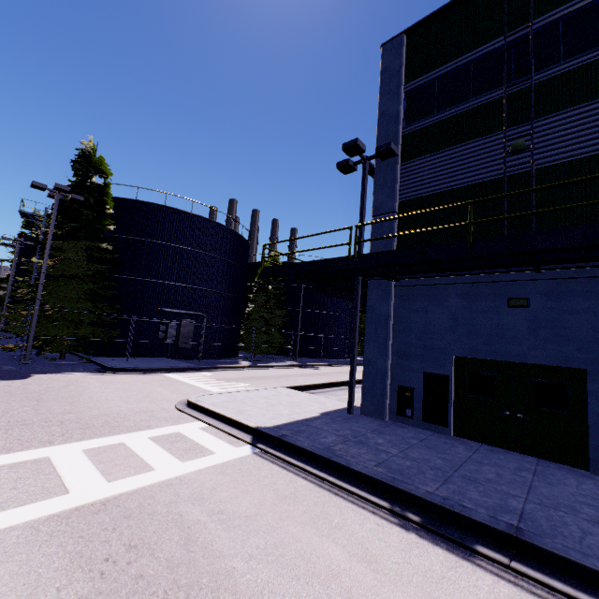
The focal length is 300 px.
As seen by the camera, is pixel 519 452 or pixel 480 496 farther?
pixel 519 452

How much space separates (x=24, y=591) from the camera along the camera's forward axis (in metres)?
3.14

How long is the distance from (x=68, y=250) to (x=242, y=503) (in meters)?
19.9

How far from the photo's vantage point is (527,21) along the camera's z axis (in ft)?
30.3

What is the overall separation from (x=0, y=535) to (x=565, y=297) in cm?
1184

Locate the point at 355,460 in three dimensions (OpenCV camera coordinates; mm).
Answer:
(1236, 3563, 6648)

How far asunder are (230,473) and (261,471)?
64cm

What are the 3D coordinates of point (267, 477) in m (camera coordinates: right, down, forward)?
(-0.65, 3.60, 6.05)

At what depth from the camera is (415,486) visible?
18.4ft

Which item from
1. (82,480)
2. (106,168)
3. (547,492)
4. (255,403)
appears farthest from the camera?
(106,168)

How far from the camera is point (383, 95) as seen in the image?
12.1 m

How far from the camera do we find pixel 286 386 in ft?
50.0

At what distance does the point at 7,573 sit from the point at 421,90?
51.9 feet

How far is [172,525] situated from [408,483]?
414 centimetres

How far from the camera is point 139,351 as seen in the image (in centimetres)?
2273

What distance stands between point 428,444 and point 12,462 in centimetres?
938

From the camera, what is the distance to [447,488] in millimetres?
5691

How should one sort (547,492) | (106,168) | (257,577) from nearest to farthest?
(257,577) < (547,492) < (106,168)

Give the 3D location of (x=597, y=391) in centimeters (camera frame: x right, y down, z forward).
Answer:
(708, 219, 711)

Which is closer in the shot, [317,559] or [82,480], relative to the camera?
[317,559]

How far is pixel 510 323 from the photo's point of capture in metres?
8.42

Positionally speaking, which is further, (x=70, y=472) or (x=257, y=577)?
(x=70, y=472)

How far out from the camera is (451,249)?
22.7 feet
